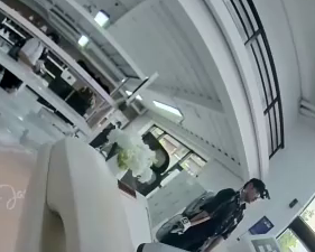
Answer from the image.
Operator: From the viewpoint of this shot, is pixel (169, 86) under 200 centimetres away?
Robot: no
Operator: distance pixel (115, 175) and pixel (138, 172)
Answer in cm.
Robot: about 7.6 centimetres
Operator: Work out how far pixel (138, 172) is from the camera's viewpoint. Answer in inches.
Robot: about 15.7 inches
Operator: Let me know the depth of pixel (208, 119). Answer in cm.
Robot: about 386.3 centimetres
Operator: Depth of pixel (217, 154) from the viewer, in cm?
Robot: about 438.0 centimetres
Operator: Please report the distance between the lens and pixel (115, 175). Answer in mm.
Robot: about 434 millimetres
